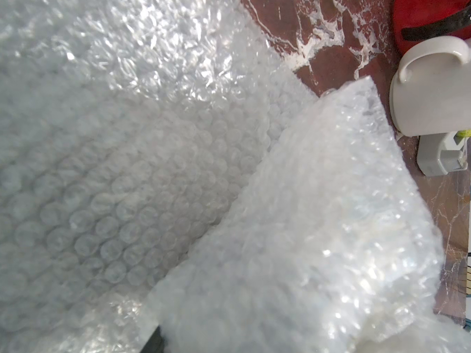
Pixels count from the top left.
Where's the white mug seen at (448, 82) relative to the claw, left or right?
It's right for the white mug seen at (448, 82).

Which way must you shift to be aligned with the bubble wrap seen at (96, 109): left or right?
My answer: left.

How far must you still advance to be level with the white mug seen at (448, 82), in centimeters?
Approx. 18.8 centimeters.

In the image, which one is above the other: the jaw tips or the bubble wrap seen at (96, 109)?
In the image, the bubble wrap seen at (96, 109) is above the jaw tips.

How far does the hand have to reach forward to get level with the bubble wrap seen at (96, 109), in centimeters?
About 5.0 centimeters along the axis.

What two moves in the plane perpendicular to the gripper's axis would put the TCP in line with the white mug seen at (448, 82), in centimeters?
The gripper should go 21.7 centimeters to the right and 7.6 centimeters up.

